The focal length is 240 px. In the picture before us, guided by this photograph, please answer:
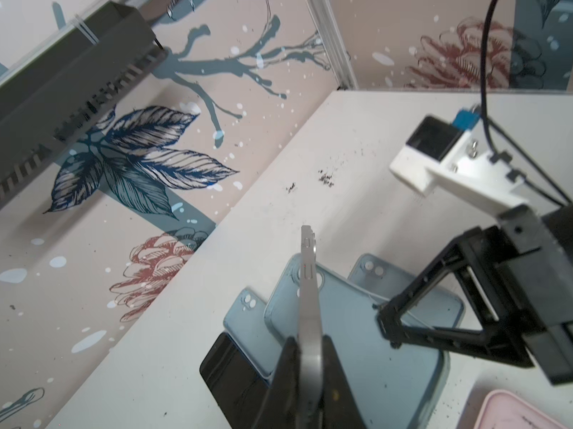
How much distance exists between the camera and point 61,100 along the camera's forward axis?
1.078 ft

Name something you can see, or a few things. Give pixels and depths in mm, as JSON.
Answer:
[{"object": "phone", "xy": [309, 290], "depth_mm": 104}]

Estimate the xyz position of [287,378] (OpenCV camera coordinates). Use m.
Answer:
(0.001, 0.045, 0.072)

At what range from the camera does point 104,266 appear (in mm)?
575

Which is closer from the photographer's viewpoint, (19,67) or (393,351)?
(393,351)

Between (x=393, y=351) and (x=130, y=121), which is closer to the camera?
(x=393, y=351)

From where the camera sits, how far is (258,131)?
2.198 ft

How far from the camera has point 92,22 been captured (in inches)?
15.58

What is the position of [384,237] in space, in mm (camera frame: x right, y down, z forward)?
(163, 36, 387)

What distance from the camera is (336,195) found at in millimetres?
496

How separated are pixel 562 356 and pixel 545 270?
32mm

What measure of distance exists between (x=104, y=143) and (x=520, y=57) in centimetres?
80.3

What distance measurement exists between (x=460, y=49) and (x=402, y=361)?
22.94 inches

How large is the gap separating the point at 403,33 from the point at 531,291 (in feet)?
2.022

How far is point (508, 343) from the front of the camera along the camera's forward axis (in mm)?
115

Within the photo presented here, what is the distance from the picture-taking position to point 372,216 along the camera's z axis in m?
0.421

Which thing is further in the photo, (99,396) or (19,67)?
(99,396)

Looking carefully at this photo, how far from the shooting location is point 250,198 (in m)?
0.656
